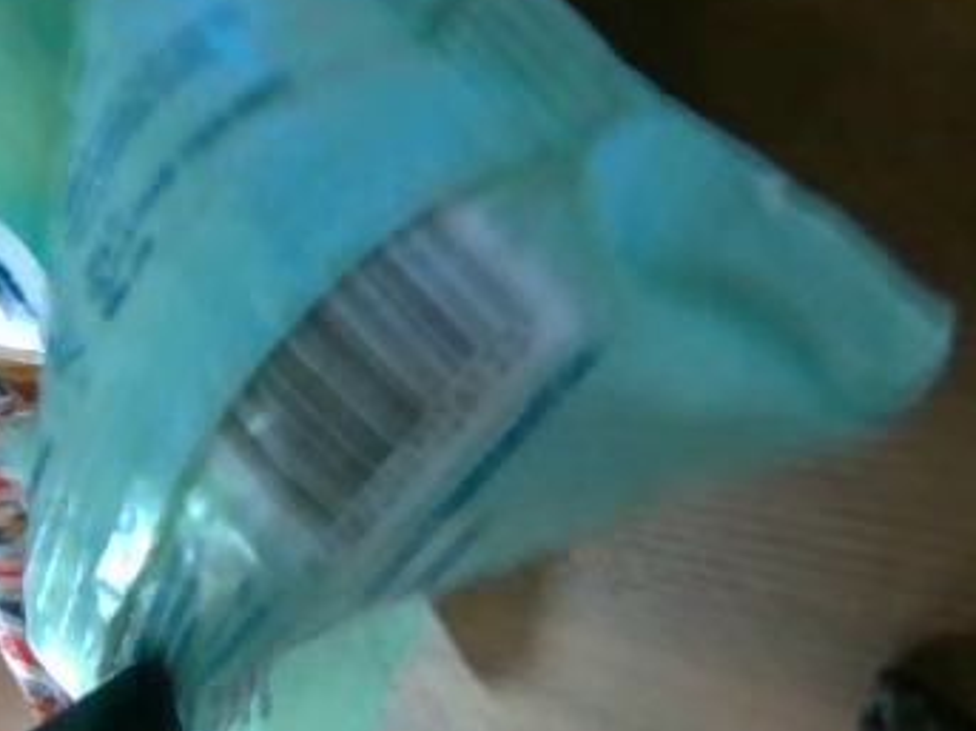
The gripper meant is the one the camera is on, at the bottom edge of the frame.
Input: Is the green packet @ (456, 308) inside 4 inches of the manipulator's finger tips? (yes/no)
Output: yes
